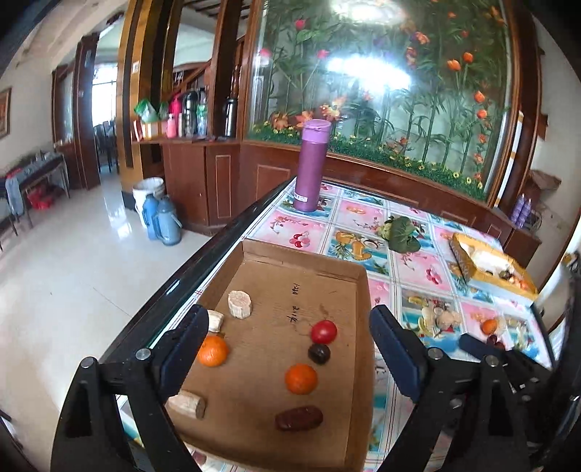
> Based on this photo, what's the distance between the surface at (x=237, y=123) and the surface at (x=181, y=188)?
0.634 m.
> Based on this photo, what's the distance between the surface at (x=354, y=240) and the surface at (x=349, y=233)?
0.028 m.
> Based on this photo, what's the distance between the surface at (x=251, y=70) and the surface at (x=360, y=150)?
0.895 m.
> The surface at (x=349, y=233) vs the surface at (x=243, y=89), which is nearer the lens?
The surface at (x=349, y=233).
